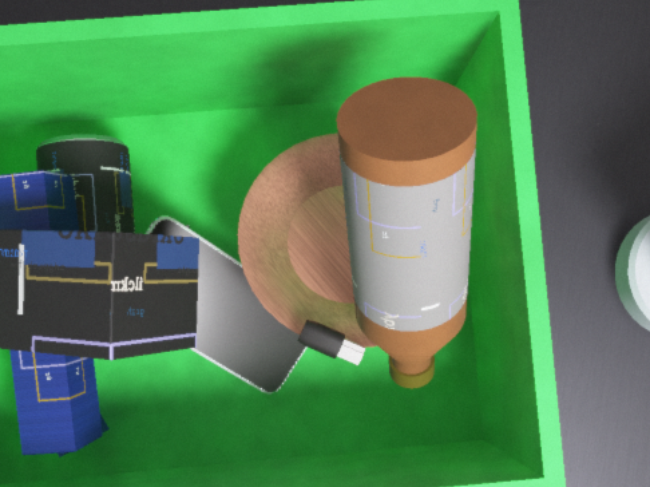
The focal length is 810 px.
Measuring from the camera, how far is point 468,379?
2.075 ft

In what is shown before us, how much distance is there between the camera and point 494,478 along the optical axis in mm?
474

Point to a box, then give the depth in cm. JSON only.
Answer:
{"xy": [79, 292], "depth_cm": 45.8}

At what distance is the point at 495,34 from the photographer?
0.504m

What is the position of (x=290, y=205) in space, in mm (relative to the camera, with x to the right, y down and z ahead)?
(-23, -26, 565)

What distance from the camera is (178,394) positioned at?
24.71 inches

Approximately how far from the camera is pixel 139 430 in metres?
0.624

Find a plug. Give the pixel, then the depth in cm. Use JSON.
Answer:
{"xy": [331, 341], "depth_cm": 51.1}

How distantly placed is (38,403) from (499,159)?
33.6 centimetres

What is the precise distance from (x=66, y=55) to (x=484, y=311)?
330 millimetres

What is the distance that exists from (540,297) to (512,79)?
0.130 m

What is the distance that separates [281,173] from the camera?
56.3 cm

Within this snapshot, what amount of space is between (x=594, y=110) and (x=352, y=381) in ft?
0.961

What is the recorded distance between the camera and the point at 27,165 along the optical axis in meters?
0.645

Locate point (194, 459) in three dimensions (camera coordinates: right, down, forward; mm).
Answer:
(-101, 167, 622)

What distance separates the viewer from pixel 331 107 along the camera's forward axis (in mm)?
654
